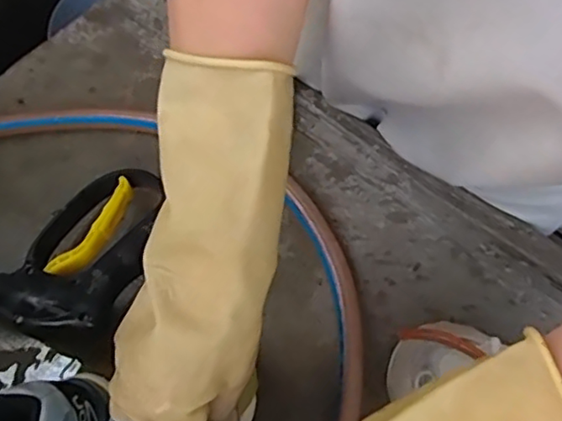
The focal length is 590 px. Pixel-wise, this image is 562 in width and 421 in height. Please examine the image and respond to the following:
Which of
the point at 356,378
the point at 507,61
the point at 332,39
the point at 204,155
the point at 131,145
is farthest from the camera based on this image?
the point at 131,145

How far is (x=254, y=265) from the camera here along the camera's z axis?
32.4cm

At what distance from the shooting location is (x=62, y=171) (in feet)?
1.927

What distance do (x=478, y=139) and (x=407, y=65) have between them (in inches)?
2.44

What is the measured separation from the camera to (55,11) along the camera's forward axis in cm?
103.3

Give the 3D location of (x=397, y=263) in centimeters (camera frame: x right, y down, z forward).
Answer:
(10.3, 4.6, 52.3)

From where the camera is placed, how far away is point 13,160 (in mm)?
598

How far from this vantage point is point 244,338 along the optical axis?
337mm

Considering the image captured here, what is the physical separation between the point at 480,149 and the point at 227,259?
16.7cm

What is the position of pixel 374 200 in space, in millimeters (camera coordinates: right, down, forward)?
(86, -10, 548)

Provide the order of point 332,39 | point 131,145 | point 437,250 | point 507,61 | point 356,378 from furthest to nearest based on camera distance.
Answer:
1. point 131,145
2. point 437,250
3. point 356,378
4. point 332,39
5. point 507,61

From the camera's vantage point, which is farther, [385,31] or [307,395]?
[307,395]

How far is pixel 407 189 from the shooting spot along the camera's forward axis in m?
0.541

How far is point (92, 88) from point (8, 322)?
10.63 inches

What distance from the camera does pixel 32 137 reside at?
60.5cm

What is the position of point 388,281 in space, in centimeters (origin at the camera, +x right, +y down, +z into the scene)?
(9.3, 6.1, 51.7)

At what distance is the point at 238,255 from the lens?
0.310 metres

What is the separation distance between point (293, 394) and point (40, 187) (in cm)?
31.5

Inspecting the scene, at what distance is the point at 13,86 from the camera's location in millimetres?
644

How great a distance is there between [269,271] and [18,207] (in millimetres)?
343

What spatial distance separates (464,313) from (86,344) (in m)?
0.306

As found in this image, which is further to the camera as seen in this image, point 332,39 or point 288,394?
point 288,394
